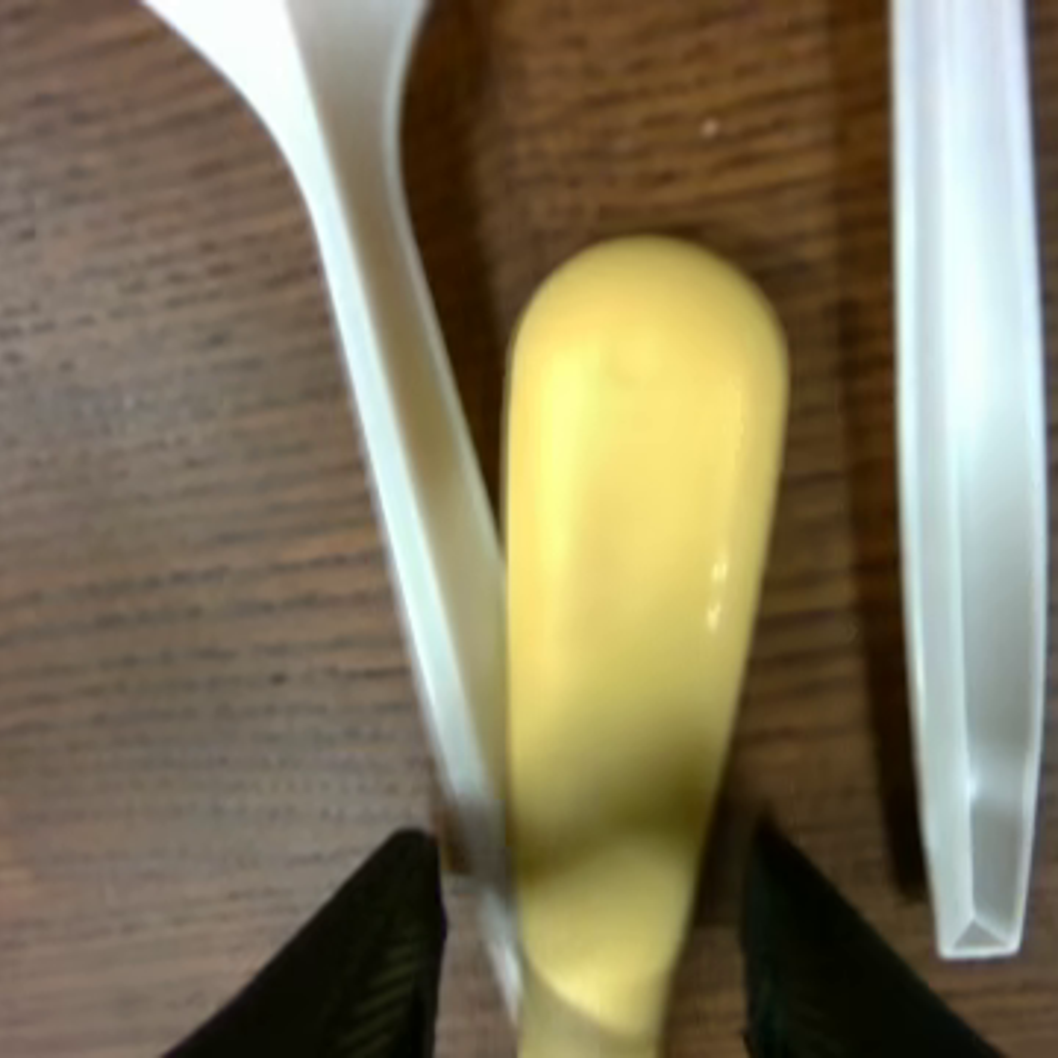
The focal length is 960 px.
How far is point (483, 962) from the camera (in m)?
0.10
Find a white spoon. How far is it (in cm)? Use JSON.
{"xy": [310, 57], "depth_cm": 7.5}
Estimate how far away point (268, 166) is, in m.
0.08
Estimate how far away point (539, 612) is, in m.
0.08
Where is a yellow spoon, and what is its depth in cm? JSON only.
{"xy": [648, 383], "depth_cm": 7.3}
